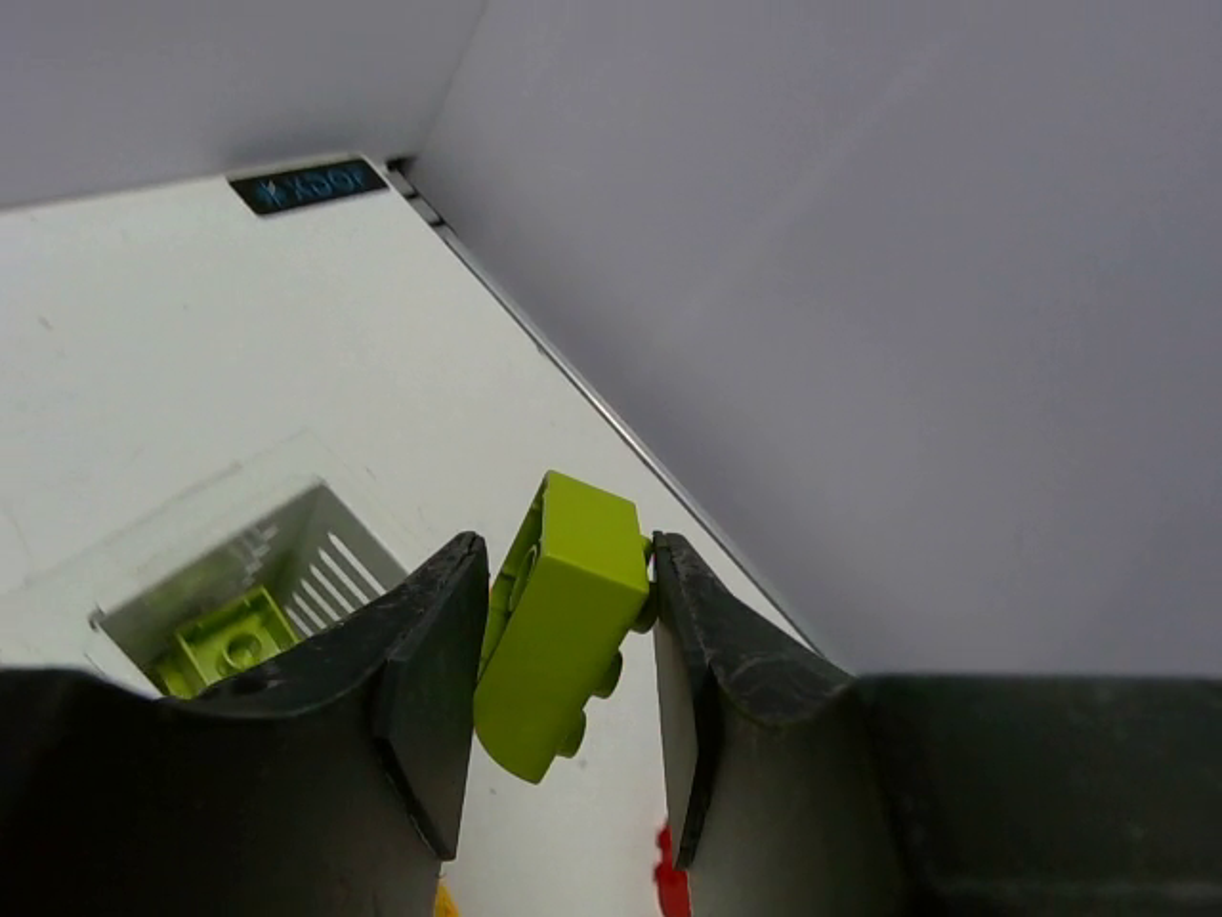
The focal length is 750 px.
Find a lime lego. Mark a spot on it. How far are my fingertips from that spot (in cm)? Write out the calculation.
Where the fingertips would meet: at (569, 550), depth ≈ 14.9 cm
Lime lego: at (558, 619), depth ≈ 13.1 cm
Forward = object depth − fingertip depth = 13.1 − 14.9 = -1.8 cm
Right of the fingertips ≈ -0.1 cm
Down from the fingertips ≈ 1.0 cm
Straight-line distance = √(forward² + right² + down²) = √((-1.8)² + (-0.1)² + 1.0²) = 2.1 cm
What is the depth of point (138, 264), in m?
0.39
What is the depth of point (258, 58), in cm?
40.7
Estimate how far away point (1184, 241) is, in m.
0.36
